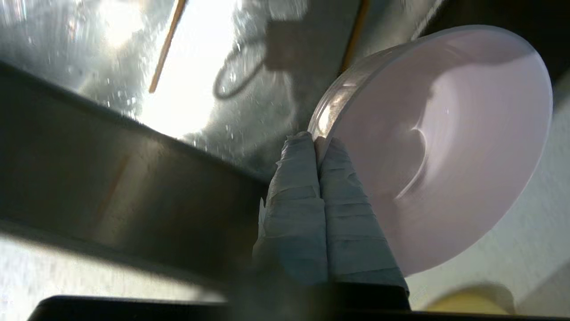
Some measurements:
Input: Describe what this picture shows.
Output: Two grey-wrapped gripper fingers are at the rim of a pale pink bowl, beside a shiny metal surface with thin brown strips on it.
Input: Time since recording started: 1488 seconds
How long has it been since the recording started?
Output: It has been 1488 seconds since the recording started.
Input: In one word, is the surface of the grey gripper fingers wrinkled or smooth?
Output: Wrinkled
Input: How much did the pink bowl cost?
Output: Can't tell from the photo.
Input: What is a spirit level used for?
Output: A spirit level is used to check whether a surface is level or upright.
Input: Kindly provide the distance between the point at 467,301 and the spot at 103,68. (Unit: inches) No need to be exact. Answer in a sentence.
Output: I'd say 19 inches.
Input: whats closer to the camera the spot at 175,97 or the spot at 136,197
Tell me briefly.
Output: The spot at 136,197, I think.
